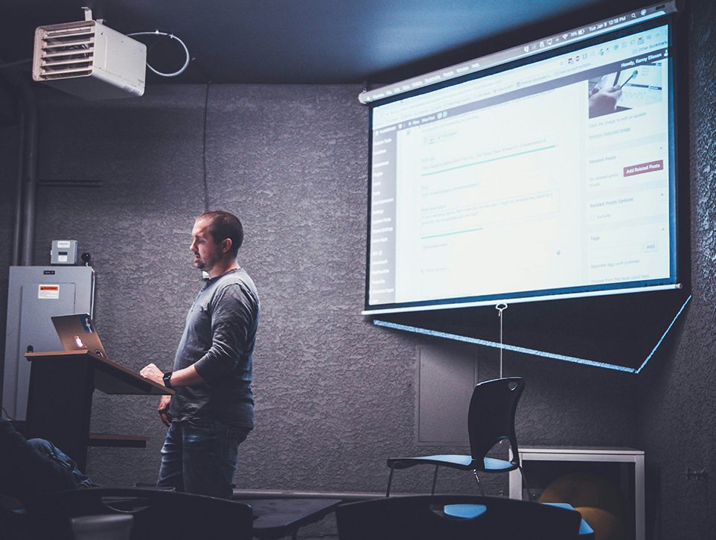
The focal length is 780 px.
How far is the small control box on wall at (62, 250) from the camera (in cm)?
453.5
